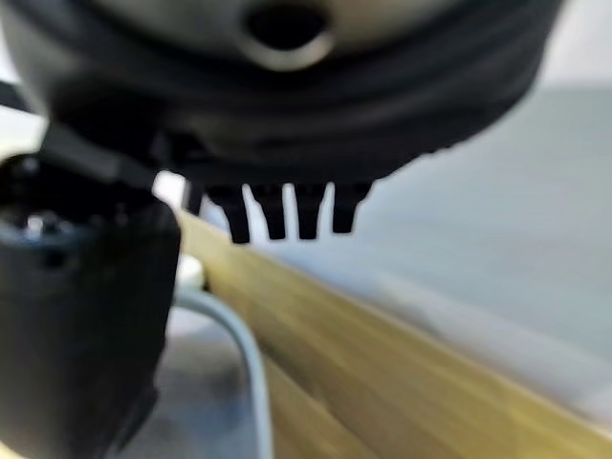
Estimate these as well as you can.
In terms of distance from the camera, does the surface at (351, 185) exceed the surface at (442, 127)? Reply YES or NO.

YES.

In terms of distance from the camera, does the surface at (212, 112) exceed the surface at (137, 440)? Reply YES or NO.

NO.

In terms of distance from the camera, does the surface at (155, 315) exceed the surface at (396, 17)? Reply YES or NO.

YES.

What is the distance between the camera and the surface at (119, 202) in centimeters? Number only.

7

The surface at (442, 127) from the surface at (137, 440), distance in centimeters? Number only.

20

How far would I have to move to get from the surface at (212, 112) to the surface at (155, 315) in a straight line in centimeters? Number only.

6

